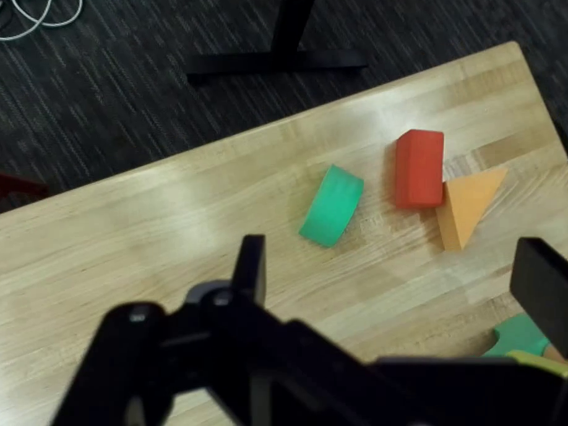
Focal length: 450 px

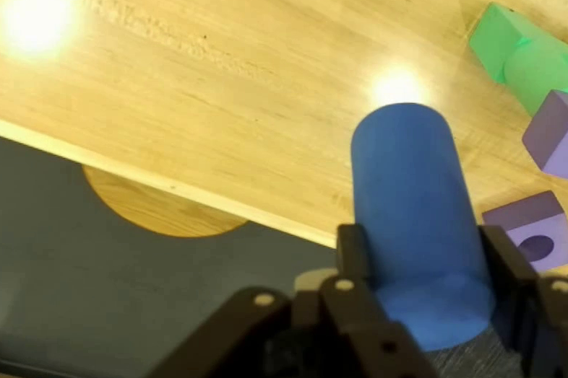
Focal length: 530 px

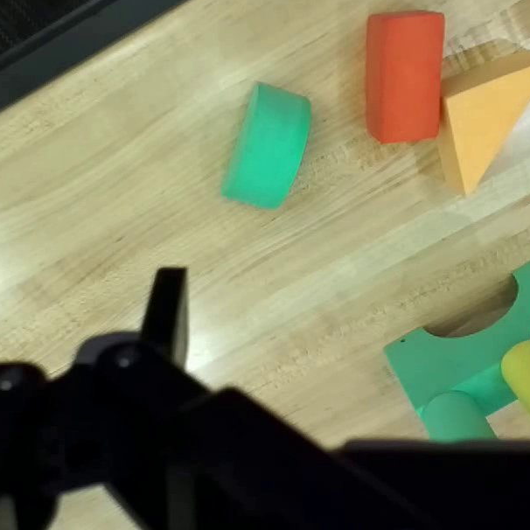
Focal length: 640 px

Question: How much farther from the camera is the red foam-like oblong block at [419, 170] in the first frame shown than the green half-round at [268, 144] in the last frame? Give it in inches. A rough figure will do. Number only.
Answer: 2

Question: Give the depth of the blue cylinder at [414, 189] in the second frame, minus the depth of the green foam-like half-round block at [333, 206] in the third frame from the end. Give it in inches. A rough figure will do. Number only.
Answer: -11

